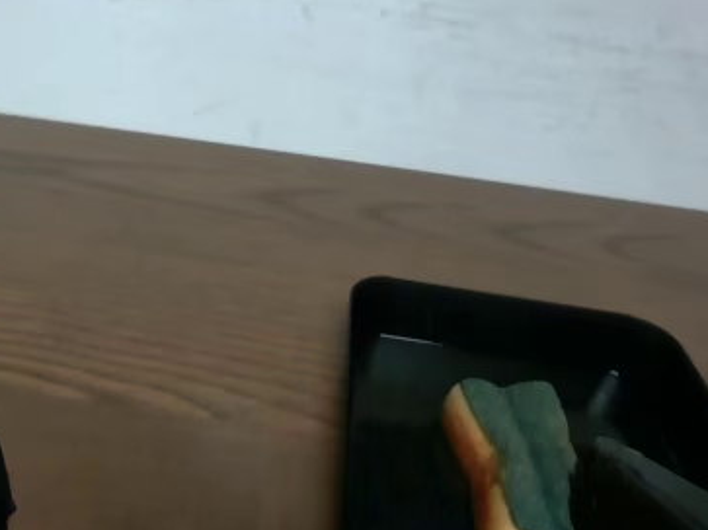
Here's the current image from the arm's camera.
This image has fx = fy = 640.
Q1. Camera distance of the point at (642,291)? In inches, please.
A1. 19.3 in

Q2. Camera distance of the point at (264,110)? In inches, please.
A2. 23.2 in

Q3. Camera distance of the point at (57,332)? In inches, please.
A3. 13.5 in

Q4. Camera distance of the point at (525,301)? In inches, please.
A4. 14.7 in

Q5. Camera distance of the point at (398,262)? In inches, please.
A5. 18.5 in

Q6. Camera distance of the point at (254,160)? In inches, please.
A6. 22.6 in

